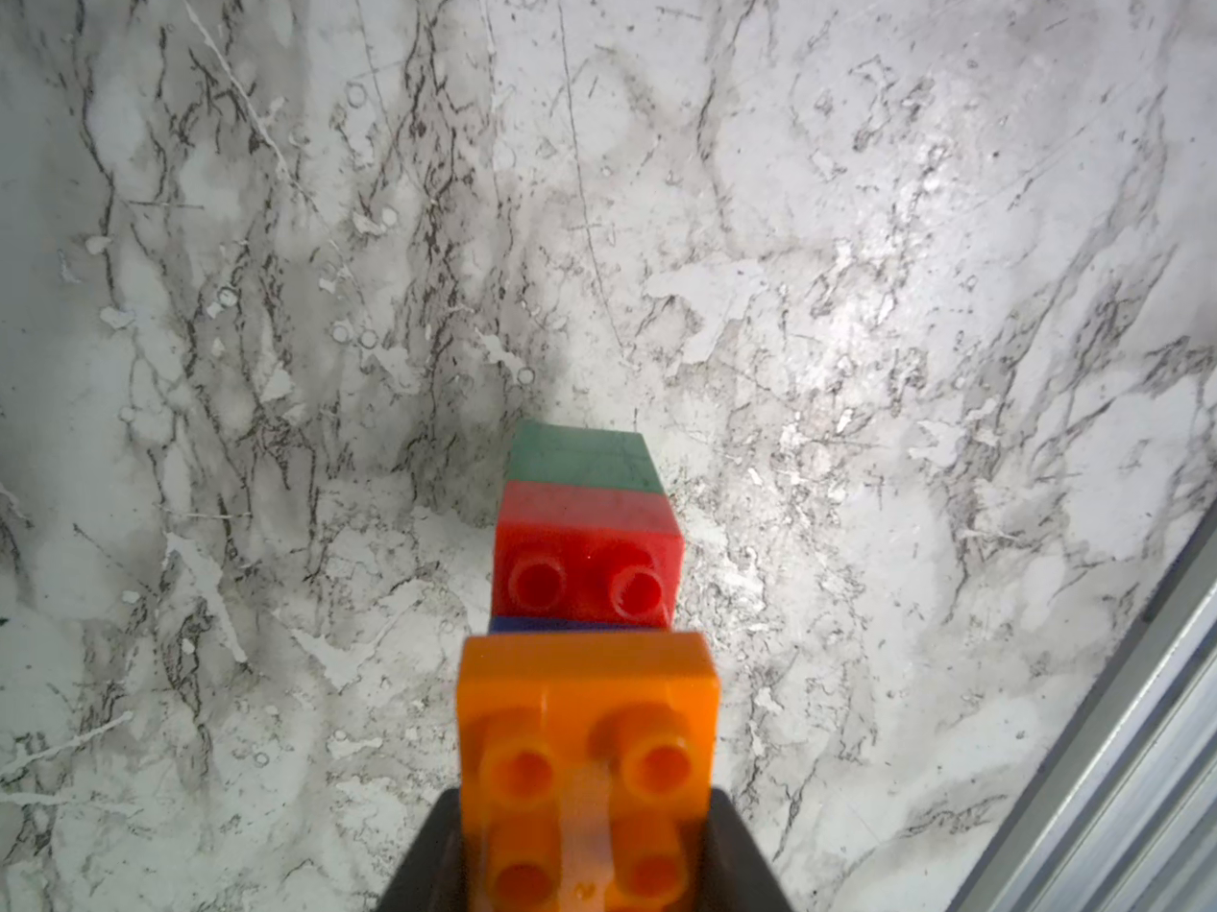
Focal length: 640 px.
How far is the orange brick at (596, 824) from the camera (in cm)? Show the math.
Physical size ≈ 3.0 cm
Edges: (462, 824), (702, 824)
Apparent size = 702 - 462 = 240 px
Distance from the camera = focal length * physical size / apparent size = 640 * 3.0 / 240 = 8.0 cm
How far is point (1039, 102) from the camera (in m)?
0.173
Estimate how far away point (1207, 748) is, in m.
0.246
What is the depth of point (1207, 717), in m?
0.239
